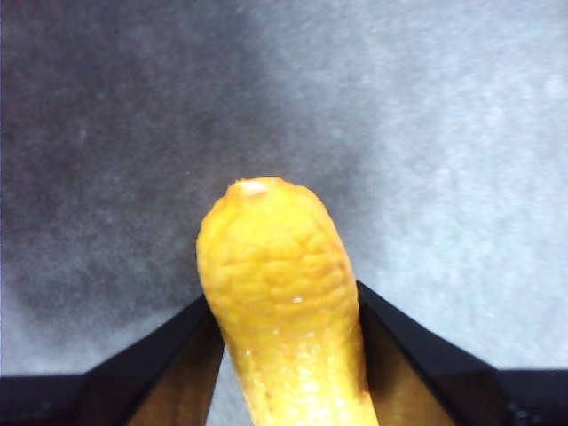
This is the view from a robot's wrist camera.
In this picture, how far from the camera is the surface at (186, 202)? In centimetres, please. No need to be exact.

13 cm

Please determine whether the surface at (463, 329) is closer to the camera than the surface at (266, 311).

no

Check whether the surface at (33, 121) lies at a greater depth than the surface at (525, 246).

no

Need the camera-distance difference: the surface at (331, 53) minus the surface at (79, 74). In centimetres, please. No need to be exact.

2 cm

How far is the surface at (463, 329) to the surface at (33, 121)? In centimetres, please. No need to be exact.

17 cm

